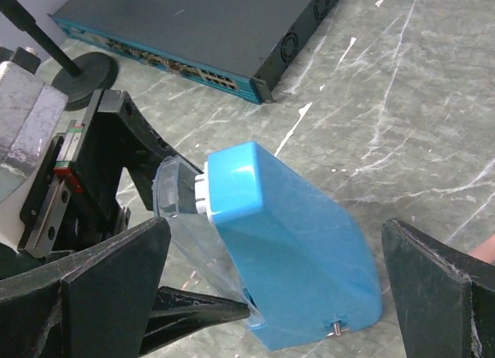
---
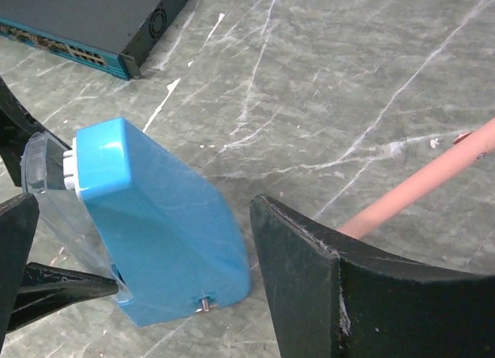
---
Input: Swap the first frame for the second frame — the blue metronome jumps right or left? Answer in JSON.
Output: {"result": "left"}
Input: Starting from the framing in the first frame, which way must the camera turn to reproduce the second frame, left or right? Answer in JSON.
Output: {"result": "right"}
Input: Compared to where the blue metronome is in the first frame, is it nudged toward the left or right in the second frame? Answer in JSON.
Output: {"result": "left"}
